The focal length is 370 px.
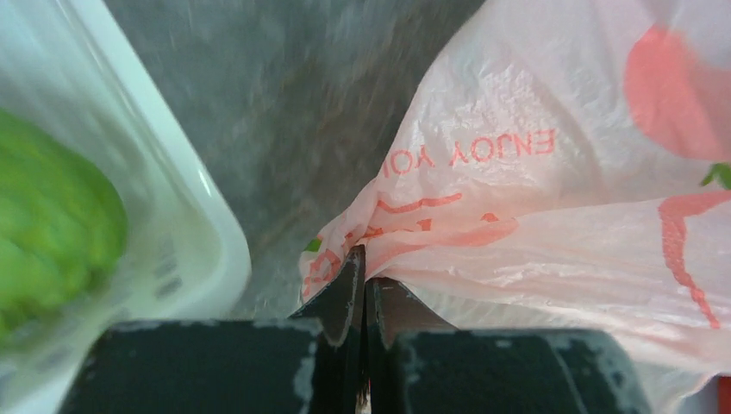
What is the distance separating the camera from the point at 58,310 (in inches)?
3.86

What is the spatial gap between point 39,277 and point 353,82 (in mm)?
149

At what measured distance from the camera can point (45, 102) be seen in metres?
0.135

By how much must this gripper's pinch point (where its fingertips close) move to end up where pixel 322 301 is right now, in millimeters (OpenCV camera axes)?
(-10, 4, -59)

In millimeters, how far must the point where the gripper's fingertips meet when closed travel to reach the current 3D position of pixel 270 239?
59

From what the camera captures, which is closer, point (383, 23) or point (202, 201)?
point (202, 201)

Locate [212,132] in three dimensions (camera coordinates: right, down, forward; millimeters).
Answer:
(-70, -34, 164)

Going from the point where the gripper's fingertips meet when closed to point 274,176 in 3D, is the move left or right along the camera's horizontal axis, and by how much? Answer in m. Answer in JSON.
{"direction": "left", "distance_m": 0.045}

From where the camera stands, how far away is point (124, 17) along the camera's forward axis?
0.143 metres

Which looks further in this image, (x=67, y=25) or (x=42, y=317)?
(x=67, y=25)

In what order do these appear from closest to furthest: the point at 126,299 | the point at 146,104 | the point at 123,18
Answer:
the point at 146,104 → the point at 126,299 → the point at 123,18

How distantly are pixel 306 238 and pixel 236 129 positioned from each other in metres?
0.063

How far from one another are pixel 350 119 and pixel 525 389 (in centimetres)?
17.7

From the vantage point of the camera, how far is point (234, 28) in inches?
6.37

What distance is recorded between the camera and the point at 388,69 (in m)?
0.200

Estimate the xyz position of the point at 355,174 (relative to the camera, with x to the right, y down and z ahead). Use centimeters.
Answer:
(-0.9, -1.8, 20.0)

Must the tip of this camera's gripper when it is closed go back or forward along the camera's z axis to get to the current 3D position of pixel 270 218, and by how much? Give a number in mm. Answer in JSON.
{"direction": "forward", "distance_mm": 33}

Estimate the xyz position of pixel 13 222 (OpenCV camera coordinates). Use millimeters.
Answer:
(-84, 3, 86)

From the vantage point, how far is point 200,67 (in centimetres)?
15.8

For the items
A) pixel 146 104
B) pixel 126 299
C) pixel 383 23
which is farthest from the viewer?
pixel 383 23

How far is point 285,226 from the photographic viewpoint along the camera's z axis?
0.187 metres

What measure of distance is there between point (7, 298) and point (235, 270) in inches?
2.05

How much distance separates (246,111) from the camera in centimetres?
17.0

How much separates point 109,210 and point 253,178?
0.068 meters

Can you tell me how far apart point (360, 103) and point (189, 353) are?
6.99 inches

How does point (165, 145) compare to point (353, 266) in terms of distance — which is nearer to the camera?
point (165, 145)

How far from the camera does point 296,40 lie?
0.575 feet
